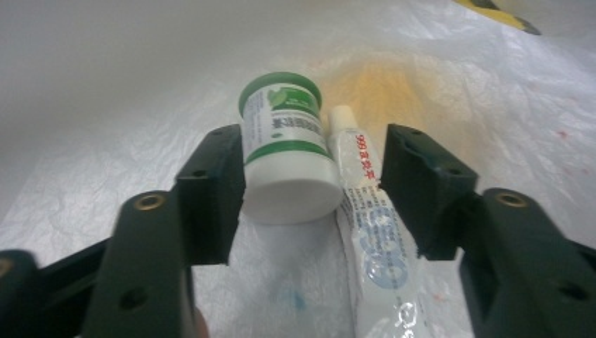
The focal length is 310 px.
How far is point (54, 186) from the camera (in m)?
0.129
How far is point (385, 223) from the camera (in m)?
0.122
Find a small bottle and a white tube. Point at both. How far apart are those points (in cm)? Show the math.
Small bottle: at (293, 193), depth ≈ 11.4 cm
White tube: at (390, 314), depth ≈ 11.0 cm
Difference in the image plane ≈ 5.6 cm
Depth difference = 11.4 - 11.0 = 0.4 cm
Total distance = √(difference in the image plane² + depth difference²) = √(5.6² + 0.4²) = 5.6 cm
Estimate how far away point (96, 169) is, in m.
0.134
